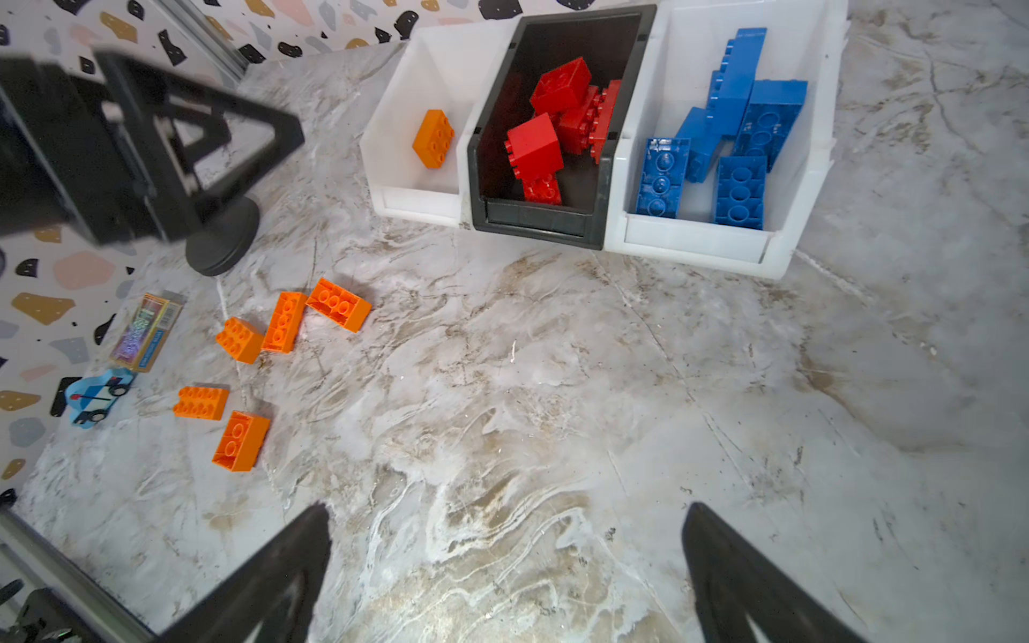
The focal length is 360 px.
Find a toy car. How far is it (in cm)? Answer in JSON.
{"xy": [97, 398], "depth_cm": 44.7}
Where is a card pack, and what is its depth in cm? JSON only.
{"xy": [146, 333], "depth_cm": 45.9}
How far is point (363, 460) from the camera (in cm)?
32.6
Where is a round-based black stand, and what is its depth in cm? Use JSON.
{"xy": [223, 239], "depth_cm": 47.5}
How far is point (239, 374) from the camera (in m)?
0.409
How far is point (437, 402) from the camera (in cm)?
32.1
